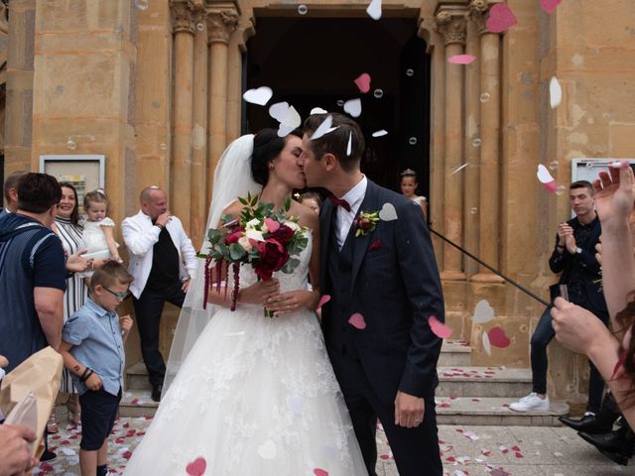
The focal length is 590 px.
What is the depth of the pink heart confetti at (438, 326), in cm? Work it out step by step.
Edges: (428, 319), (450, 336)
Actual span: about 10.9 cm
Span in pixels = sqrt((450 - 428)^2 + (336 - 319)^2) = 28 px
Distance from the camera = focal length * actual span / span in pixels = 590 * 10.9 / 28 = 229.7 cm
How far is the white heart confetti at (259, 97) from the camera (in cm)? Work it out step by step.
Edges: (242, 95), (272, 95)
Actual span: about 17.0 cm
Span in pixels = 272 - 242 = 30 px
Distance from the camera = focal length * actual span / span in pixels = 590 * 17.0 / 30 = 334.3 cm
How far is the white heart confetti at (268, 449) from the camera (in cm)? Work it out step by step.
Edges: (267, 440), (267, 459)
Actual span: about 7.7 cm
Span in pixels = 459 - 440 = 19 px
Distance from the camera = focal length * actual span / span in pixels = 590 * 7.7 / 19 = 239.1 cm
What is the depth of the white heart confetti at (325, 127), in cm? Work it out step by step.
Edges: (311, 140), (336, 126)
Actual span: about 12.4 cm
Span in pixels = sqrt((336 - 311)^2 + (140 - 126)^2) = 29 px
Distance from the camera = focal length * actual span / span in pixels = 590 * 12.4 / 29 = 252.3 cm
